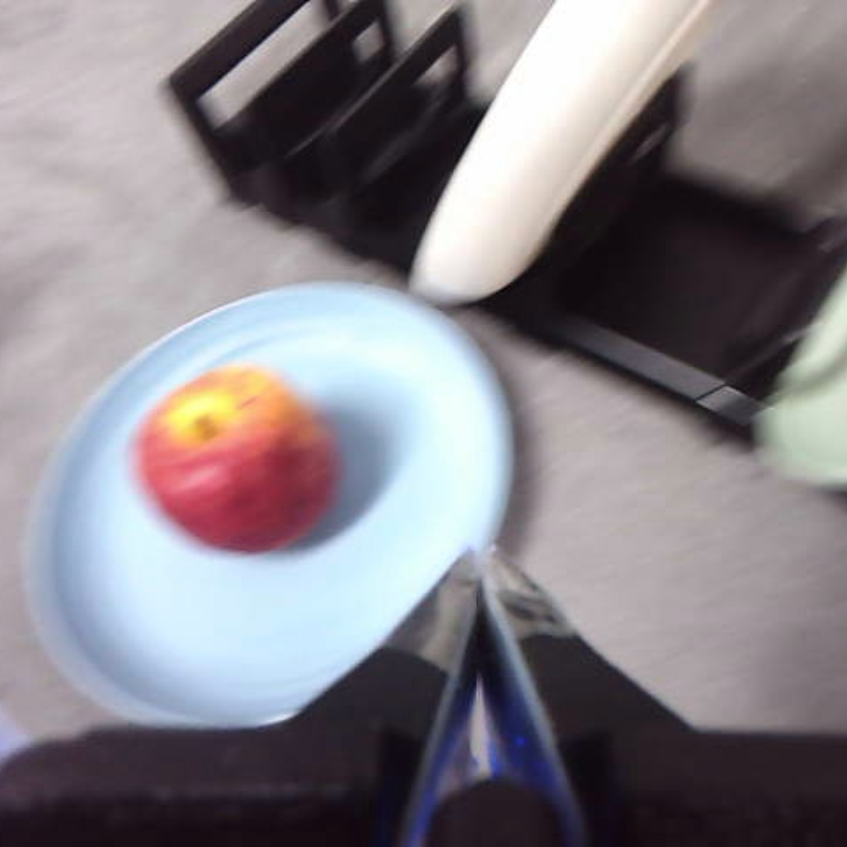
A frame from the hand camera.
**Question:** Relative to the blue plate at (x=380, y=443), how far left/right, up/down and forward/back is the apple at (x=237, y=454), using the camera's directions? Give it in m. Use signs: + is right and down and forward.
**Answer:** (-0.042, +0.002, -0.073)

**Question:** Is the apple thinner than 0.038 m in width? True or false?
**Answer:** false

